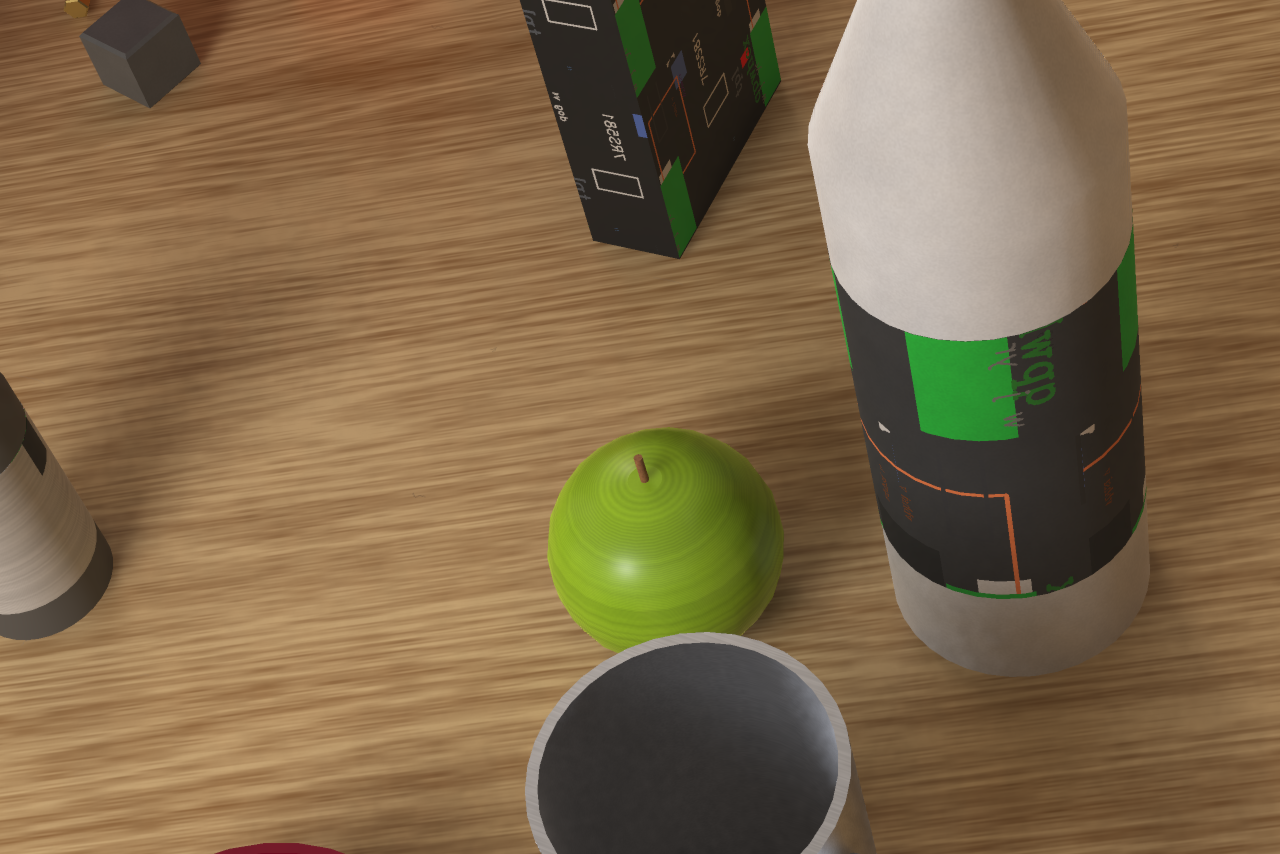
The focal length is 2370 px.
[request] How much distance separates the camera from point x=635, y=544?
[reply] 66.7 cm.
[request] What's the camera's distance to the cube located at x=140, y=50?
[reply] 90.2 cm.
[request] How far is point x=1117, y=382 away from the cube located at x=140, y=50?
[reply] 45.0 cm.
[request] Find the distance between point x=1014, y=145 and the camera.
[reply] 53.4 cm.
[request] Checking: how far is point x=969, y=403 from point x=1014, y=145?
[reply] 8.1 cm.
